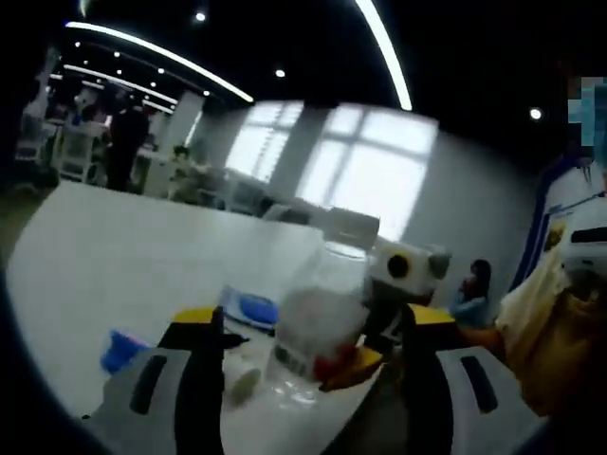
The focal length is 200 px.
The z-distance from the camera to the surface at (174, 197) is 250.4 centimetres.
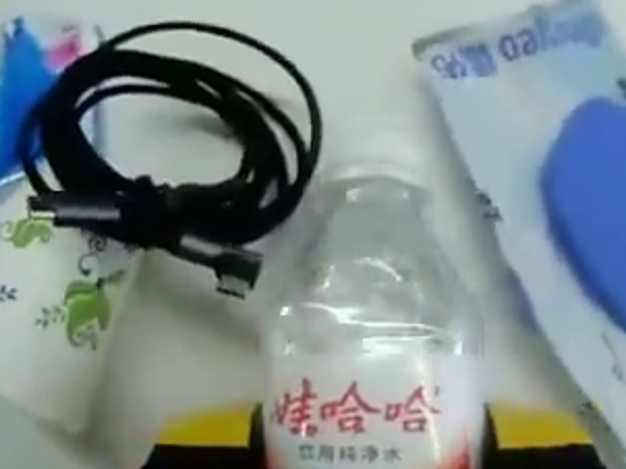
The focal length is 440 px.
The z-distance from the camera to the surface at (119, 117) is 20.4 centimetres.
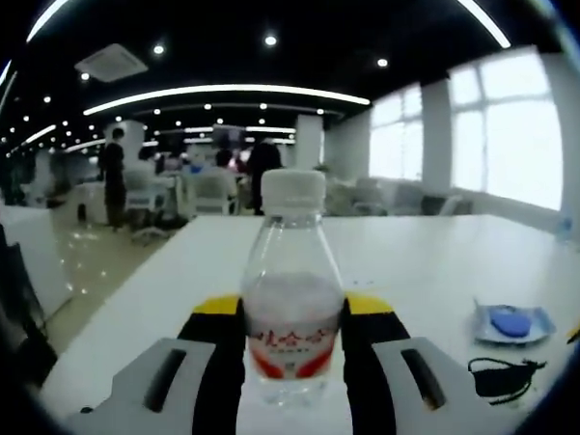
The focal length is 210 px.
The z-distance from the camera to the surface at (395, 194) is 225.0 centimetres.
